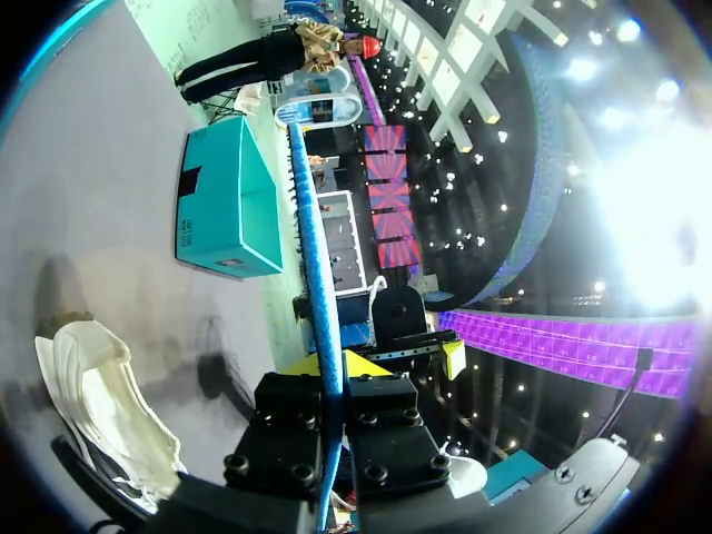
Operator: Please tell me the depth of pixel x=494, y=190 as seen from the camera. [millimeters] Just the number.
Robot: 4226
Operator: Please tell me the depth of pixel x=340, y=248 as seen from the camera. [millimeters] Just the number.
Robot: 6479
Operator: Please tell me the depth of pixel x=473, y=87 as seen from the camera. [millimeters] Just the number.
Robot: 3360
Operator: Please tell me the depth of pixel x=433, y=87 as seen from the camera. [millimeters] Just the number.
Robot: 4461
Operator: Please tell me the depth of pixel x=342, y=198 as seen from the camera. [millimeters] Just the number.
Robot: 6430
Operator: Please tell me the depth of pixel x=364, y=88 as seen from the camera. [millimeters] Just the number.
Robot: 6142
